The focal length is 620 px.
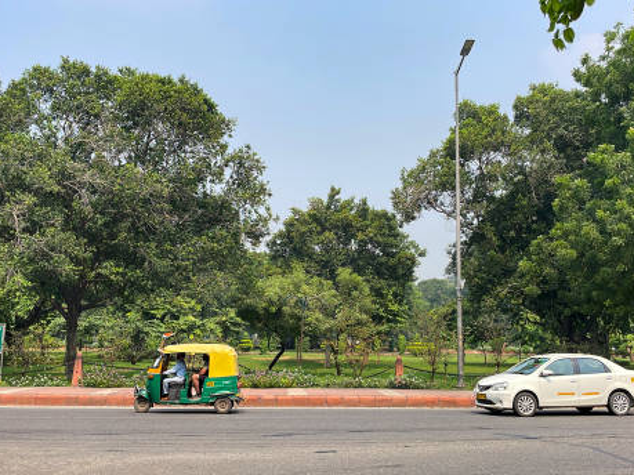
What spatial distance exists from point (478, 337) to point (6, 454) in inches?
930

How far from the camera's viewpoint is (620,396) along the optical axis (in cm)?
1494

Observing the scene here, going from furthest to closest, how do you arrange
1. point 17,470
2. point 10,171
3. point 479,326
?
1. point 479,326
2. point 10,171
3. point 17,470

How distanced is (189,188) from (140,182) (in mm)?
2738

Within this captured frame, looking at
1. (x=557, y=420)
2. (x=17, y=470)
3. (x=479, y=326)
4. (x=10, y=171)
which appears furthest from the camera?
(x=479, y=326)

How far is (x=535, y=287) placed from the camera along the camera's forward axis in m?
26.0

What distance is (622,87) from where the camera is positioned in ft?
80.1

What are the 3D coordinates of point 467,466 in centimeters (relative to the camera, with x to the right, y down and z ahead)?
(193, 293, 791)

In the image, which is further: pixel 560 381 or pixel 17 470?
pixel 560 381

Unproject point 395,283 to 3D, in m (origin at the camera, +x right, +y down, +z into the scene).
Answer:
(6.90, 4.05, 54.21)

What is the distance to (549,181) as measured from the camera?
29.8m

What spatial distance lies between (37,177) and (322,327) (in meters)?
13.0

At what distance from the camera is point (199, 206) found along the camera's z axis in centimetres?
2798

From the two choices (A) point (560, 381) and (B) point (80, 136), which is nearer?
(A) point (560, 381)

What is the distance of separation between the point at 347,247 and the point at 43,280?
34.5 m

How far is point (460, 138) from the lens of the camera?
31.5 m

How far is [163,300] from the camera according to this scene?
1076 inches

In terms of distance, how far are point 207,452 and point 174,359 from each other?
6287 millimetres

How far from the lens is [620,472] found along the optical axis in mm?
7497

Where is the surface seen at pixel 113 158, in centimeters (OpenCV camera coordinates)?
(-826, -324, 2570)

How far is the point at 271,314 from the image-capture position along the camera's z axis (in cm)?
2945

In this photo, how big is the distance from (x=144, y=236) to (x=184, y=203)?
7.55 ft

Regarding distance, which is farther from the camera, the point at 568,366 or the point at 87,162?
the point at 87,162
